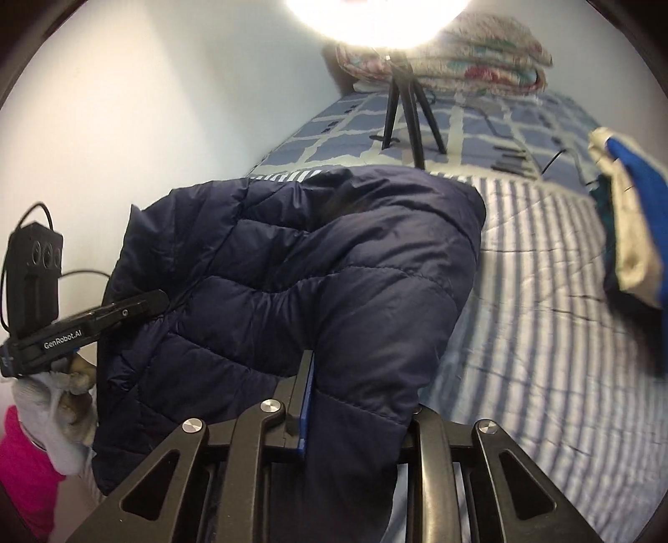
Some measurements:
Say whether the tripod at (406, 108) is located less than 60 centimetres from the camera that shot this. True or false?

True.

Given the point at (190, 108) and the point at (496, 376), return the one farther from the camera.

The point at (190, 108).

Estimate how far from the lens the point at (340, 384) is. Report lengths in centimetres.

About 9.4 centimetres.

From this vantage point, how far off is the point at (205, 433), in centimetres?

About 6.6 centimetres.

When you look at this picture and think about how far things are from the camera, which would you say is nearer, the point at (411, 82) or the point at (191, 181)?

The point at (411, 82).

